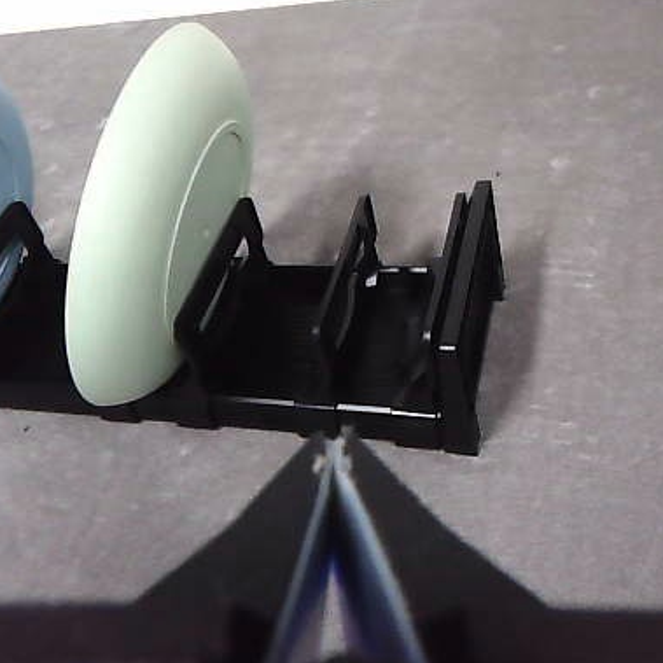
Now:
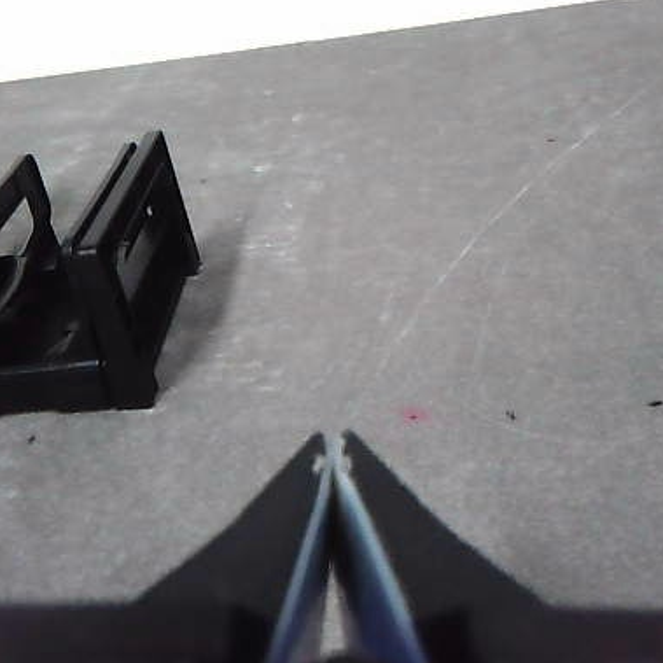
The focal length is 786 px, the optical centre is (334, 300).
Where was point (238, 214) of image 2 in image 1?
[537, 225]
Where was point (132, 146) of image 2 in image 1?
[465, 202]
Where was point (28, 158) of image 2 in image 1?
[366, 200]
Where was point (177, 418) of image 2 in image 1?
[501, 474]
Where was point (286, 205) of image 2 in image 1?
[587, 220]
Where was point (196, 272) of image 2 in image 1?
[502, 297]
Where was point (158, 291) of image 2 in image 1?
[478, 335]
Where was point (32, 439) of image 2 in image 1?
hidden
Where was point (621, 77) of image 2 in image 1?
out of view
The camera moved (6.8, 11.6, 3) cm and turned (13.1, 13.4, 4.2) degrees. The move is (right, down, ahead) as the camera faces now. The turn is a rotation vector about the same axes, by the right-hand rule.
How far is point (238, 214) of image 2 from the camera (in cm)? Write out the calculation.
In image 1: (537, 225)
Lens distortion: small
With the camera's turn undone = (537, 225) rotated by (-13.1, -13.4, -4.2) degrees = (349, 398)
Parallax in y = 398 - 214 = 184 px
Pixels from centre = 398 - 300 = 98 px
Depth = (focal length * move down - pixels from centre * move ahead) / parallax = (786 * 11.6 - 98 * 3) / 184 = (9117.6 - 294) / 184 = 8823.6 / 184 = 48.0 cm
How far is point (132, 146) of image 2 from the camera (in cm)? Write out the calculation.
In image 1: (465, 202)
Lens distortion: small
With the camera's turn undone = (465, 202) rotated by (-13.1, -13.4, -4.2) degrees = (278, 381)
Parallax in y = 381 - 146 = 235 px
Pixels from centre = 381 - 300 = 81 px
Depth = (focal length * move down - pixels from centre * move ahead) / parallax = (786 * 11.6 - 81 * 3) / 235 = (9117.6 - 243) / 235 = 8874.6 / 235 = 37.8 cm
